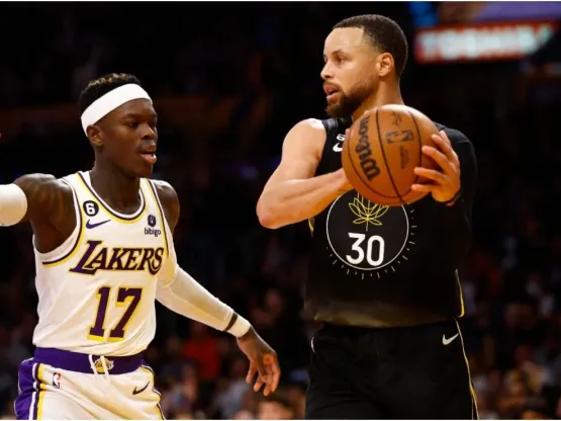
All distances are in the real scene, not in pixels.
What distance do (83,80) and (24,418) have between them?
29.2ft

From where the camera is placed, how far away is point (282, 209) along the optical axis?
12.1 ft

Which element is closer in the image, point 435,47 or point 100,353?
point 100,353

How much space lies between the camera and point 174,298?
16.1ft

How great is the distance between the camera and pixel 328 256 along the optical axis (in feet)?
12.9

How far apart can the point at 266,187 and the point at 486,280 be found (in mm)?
7494

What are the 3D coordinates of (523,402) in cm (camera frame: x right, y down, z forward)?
(194, 153, 776)

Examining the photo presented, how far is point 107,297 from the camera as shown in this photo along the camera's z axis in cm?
437

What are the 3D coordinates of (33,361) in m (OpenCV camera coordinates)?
(-1.11, 0.68, 4.34)

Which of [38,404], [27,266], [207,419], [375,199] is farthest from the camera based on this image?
[27,266]

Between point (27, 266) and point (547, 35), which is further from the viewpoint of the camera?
point (547, 35)

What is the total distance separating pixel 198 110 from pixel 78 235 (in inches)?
325

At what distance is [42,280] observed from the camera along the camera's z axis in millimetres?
4390

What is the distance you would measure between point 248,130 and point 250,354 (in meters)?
7.45

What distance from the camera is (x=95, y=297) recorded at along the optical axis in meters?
4.34

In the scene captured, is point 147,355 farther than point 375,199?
Yes

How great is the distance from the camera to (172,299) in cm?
492

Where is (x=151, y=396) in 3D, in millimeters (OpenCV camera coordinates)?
(-603, 864, 4505)

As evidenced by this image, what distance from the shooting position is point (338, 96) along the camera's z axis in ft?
13.2

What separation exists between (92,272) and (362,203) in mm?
1274

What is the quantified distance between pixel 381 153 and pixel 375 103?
667mm

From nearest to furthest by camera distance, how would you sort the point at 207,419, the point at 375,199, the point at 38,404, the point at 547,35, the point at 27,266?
1. the point at 375,199
2. the point at 38,404
3. the point at 207,419
4. the point at 27,266
5. the point at 547,35

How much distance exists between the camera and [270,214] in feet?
12.2
